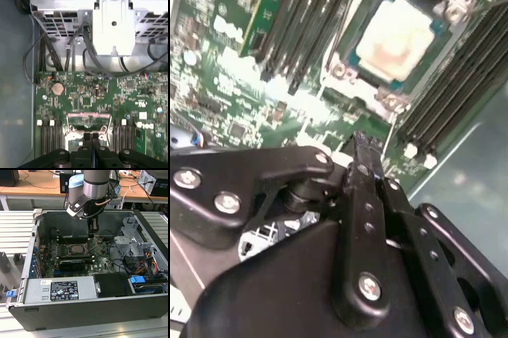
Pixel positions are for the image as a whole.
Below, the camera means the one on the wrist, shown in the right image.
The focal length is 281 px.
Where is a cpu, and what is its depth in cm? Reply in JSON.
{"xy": [396, 34], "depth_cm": 18.6}
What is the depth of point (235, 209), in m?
0.069
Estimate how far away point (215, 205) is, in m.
0.066
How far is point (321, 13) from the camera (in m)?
0.185
